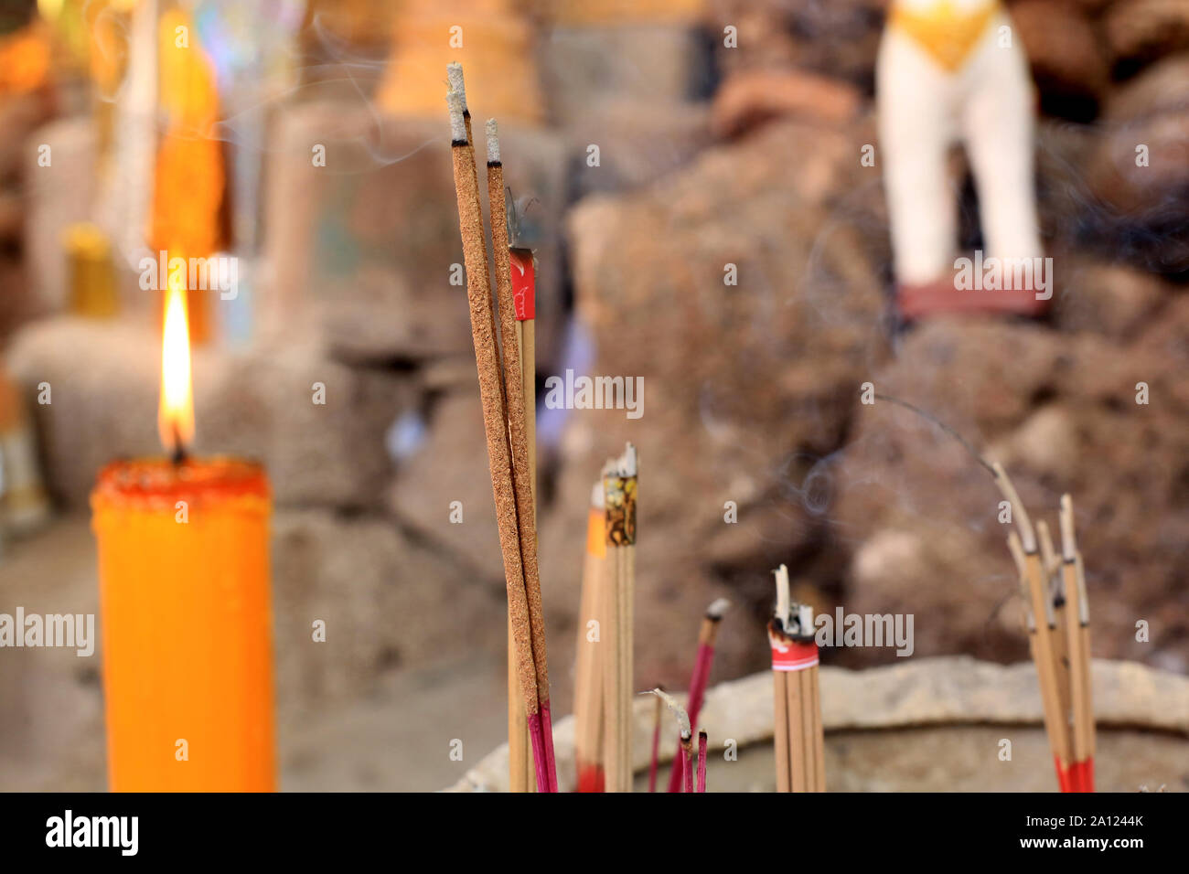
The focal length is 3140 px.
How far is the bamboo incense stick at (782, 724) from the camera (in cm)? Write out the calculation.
Opposite edges: (778, 670), (783, 792)
Physical size ≈ 3.7 cm
Size in the image = √((783 - 778)² + (792 - 670)²) = 122 px
Depth = focal length · physical size / size in the image = 3140 · 3.7 / 122 = 95.2 cm
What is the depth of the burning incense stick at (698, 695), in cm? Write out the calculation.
Opposite edges: (719, 598), (670, 792)
Physical size ≈ 6.4 cm
Size in the image = √((719 - 670)² + (792 - 598)²) = 200 px
Depth = focal length · physical size / size in the image = 3140 · 6.4 / 200 = 100.5 cm
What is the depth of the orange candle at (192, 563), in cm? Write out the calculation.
Opposite edges: (176, 270), (186, 791)
Physical size ≈ 15.9 cm
Size in the image = √((186 - 176)² + (791 - 270)²) = 521 px
Depth = focal length · physical size / size in the image = 3140 · 15.9 / 521 = 95.8 cm
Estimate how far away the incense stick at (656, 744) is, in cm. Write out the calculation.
Opposite edges: (659, 698), (651, 792)
Physical size ≈ 3.1 cm
Size in the image = √((659 - 651)² + (792 - 698)²) = 94 px
Depth = focal length · physical size / size in the image = 3140 · 3.1 / 94 = 103.6 cm
